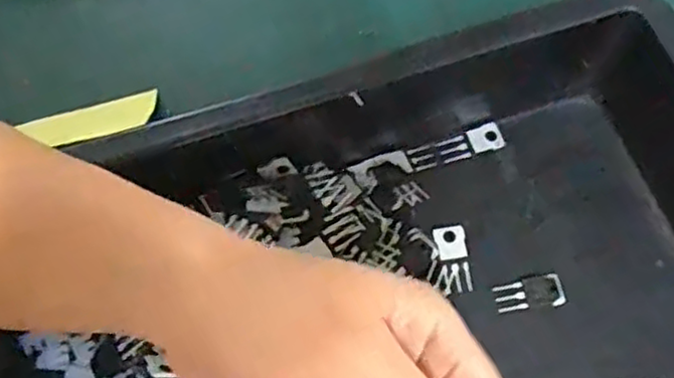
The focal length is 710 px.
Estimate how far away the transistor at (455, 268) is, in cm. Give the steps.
Opposite edges: (449, 225), (459, 293)
True size ≈ 3.5 cm
Size in the image = √((459 − 449)² + (293 − 225)²) = 69 px
Depth = focal length × true size ÷ size in the image = 710 × 3.5 ÷ 69 = 36.0 cm
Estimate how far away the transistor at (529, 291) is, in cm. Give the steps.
Opposite edges: (493, 297), (563, 288)
True size ≈ 3.5 cm
Size in the image = √((563 − 493)² + (297 − 288)²) = 71 px
Depth = focal length × true size ÷ size in the image = 710 × 3.5 ÷ 71 = 35.0 cm
